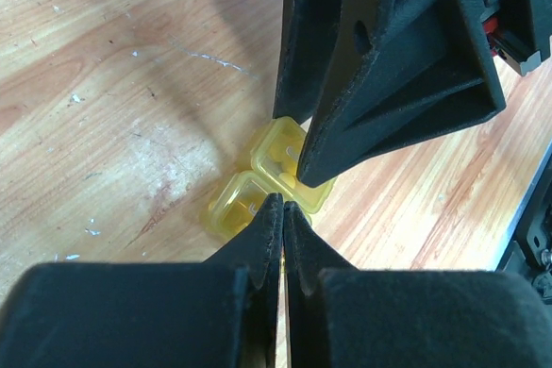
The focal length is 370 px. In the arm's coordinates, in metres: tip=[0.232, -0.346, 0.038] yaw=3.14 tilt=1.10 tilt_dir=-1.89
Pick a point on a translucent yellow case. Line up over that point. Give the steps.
Translucent yellow case: at (271, 155)
Where the gripper would land: (250, 206)
Error right in the image ≈ -0.003 m
Error up in the image ≈ 0.021 m
Image right, in the arm's axes = (cos(yaw), sin(yaw)) = (cos(3.14), sin(3.14)) = (-1.000, 0.002)
Image up, in the arm's axes = (-sin(yaw), cos(yaw)) = (-0.002, -1.000)
Move = error right × image right + error up × image up = -0.003 × (-1.000, 0.002) + 0.021 × (-0.002, -1.000) = (0.003, -0.021) m
New position = tip + move = (0.232, -0.346) + (0.003, -0.021) = (0.235, -0.367) m
Distance to move = √(0.003² + (-0.021)²) = 0.021 m
Already lined up (within 0.02 m)? 0.021 ≥ 0.02, so no
